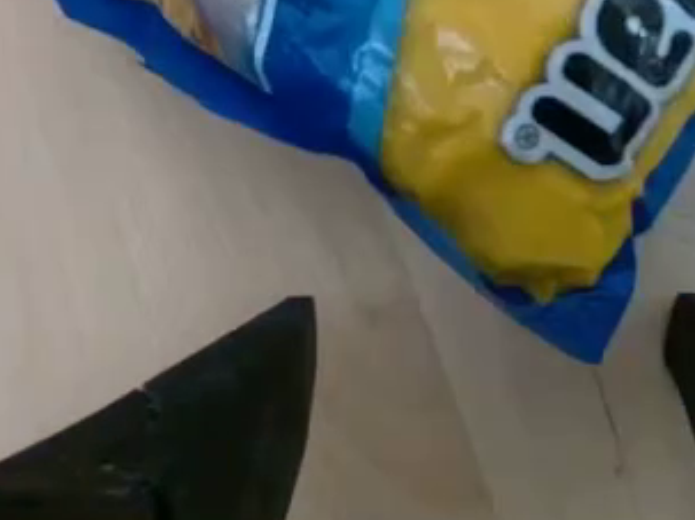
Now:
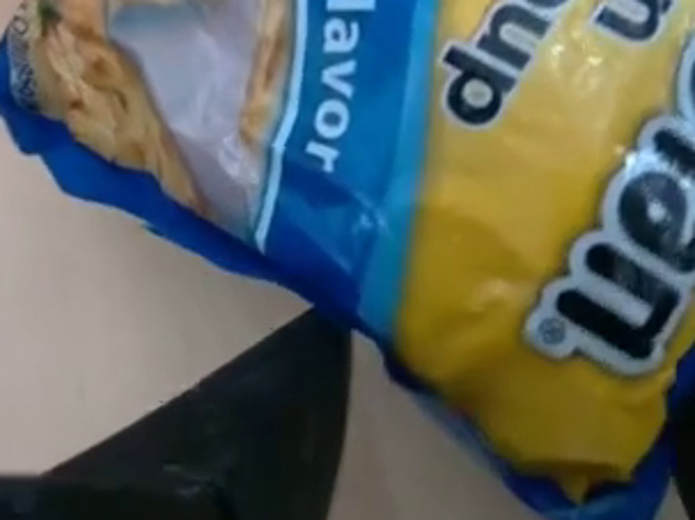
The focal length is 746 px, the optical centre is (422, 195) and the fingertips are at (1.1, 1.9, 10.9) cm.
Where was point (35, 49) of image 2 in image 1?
out of view
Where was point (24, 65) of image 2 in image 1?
out of view
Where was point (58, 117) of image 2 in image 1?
out of view
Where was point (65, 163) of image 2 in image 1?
out of view
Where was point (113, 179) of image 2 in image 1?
[115, 7]
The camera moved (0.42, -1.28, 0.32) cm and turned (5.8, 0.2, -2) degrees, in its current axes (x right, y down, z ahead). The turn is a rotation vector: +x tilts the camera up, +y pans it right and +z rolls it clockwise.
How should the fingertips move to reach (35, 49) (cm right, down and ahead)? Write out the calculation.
In image 1: out of view, so can't triangulate
Depth by eye ≈ 9.4 cm
Right of the camera = (x − centre x) × depth / focal length = (35 − 422) × 9.4 / 746 = -4.9 cm
Down from the camera = (y − centre y) × depth / focal length = (49 − 195) × 9.4 / 746 = -1.8 cm
From the fingertips = (right, down, depth) − fingertips = (-4.9, -1.8, 9.4) − (1.1, 1.9, 10.9) = (-6.0, -3.7, -1.5) cm
Between the fingers? no
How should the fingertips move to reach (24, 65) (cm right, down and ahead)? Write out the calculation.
In image 1: out of view, so can't triangulate
Depth by eye ≈ 9.6 cm
Right of the camera = (x − centre x) × depth / focal length = (24 − 422) × 9.6 / 746 = -5.1 cm
Down from the camera = (y − centre y) × depth / focal length = (65 − 195) × 9.6 / 746 = -1.7 cm
From the fingertips = (right, down, depth) − fingertips = (-5.1, -1.7, 9.6) − (1.1, 1.9, 10.9) = (-6.2, -3.6, -1.3) cm
Between the fingers? no
